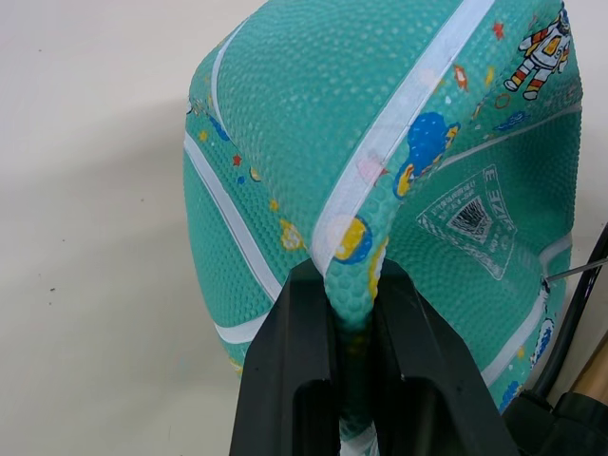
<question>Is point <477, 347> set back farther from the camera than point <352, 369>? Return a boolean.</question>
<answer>true</answer>
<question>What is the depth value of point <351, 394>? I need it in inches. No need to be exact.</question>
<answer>3 inches</answer>
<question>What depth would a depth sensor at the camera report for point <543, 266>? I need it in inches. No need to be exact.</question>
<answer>6 inches</answer>
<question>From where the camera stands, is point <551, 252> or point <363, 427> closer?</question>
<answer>point <363, 427></answer>
